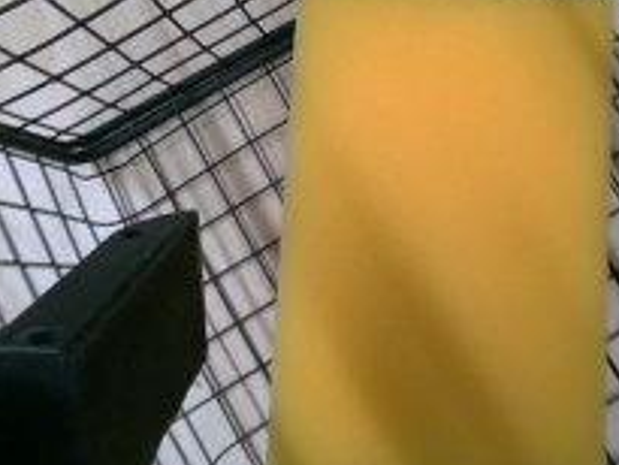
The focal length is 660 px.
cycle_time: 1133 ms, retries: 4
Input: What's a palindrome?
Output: It's a word or phrase that reads the same forwards and backwards, like "level".
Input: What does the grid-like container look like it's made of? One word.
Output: Metal
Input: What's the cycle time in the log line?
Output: 1133 ms
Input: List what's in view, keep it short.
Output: yellow block, wire basket, dark gripper finger
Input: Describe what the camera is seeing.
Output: A large yellow, sponge-like block fills the right side of the view in front of a black wire basket, with a dark gripper finger at the lower left.
Input: Please report the distance between the lens and the sponge at pixel (445, 240). (in centimeters) Roughly is fine.
Output: About 14 centimetres
Input: The point at (46, 137) and the sponge at pixel (445, 240): distance in centimeters? Roughly is fine.
Output: About 10 centimetres
